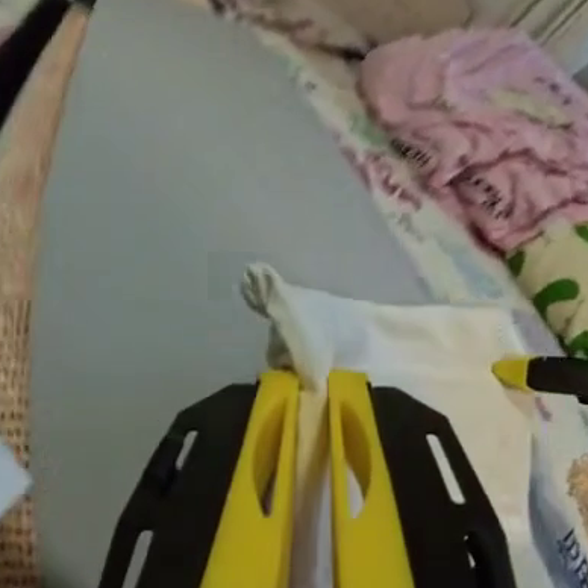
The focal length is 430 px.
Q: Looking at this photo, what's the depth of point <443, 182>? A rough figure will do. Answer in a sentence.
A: It's roughly 106 centimetres from the lens.
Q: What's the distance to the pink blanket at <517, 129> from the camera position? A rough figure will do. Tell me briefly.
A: Approximately 108 centimetres.
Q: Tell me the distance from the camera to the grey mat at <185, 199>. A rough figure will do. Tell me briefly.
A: Somewhere near 48 centimetres.
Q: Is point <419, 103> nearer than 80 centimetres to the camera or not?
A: No
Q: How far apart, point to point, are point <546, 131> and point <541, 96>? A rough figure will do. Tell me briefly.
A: Straight line: 24 centimetres.
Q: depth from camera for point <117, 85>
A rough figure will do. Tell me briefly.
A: Roughly 60 centimetres from the viewpoint.
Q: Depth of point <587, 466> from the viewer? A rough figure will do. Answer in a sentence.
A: It's roughly 64 centimetres from the lens.
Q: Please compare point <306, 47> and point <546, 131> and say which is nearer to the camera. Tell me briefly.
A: Closer: point <546, 131>
